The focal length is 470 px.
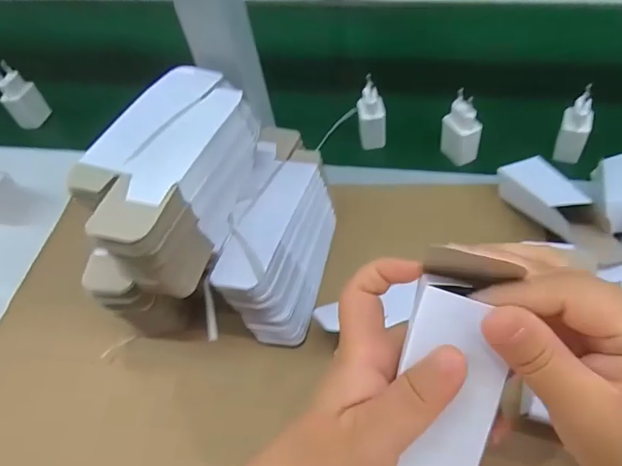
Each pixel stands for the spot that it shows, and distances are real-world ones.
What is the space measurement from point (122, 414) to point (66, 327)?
136 mm

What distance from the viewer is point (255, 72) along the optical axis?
1.420 ft

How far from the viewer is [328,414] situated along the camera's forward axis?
194 mm

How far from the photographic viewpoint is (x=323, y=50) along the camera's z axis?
2.787ft

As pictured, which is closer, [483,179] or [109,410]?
[483,179]

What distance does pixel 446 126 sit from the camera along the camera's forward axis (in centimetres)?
50.2

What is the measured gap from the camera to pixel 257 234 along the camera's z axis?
36.8 cm

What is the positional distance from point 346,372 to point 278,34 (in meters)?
0.742

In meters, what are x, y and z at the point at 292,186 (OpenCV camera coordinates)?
(-0.014, -0.039, 0.394)

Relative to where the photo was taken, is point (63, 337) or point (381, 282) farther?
point (63, 337)

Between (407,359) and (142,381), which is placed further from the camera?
(142,381)

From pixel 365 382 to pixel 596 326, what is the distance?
9.3cm

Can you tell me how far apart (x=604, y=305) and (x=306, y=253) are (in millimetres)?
262

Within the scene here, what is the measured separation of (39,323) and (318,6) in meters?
0.637

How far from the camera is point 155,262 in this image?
311 millimetres

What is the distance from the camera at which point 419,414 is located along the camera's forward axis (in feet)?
0.584

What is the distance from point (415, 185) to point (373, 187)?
0.044 m

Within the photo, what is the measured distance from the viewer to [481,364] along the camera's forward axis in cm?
18.4

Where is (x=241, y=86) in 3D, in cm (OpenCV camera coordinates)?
(-5.7, -12.6, 41.0)

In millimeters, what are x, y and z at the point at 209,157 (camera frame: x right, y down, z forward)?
(-68, -52, 329)

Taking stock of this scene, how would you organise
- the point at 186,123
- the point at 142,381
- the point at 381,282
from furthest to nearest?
the point at 142,381
the point at 186,123
the point at 381,282

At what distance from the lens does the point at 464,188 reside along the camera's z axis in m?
0.471

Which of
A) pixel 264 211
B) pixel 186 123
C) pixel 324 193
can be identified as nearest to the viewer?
pixel 186 123
